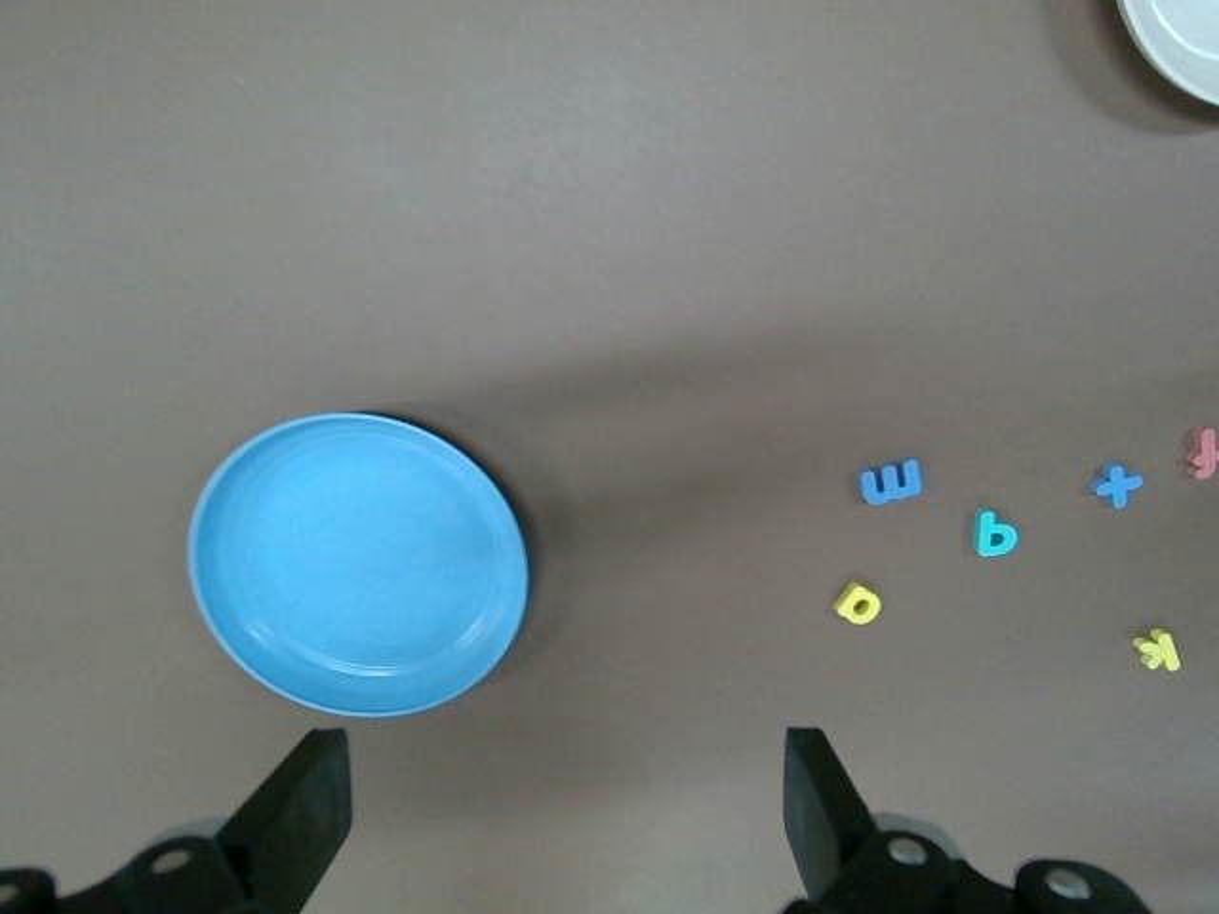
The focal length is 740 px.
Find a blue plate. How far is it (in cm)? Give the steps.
Pixel: (357, 556)
Edges: (189, 564), (526, 564)
Span in the image = 526 − 189 = 337 px
True span ≈ 19.7 cm
Distance from the camera = focal length × true span / span in the image = 740 × 19.7 / 337 = 43.3 cm
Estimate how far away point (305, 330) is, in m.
0.422
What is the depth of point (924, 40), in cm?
39.5
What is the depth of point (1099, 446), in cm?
46.6
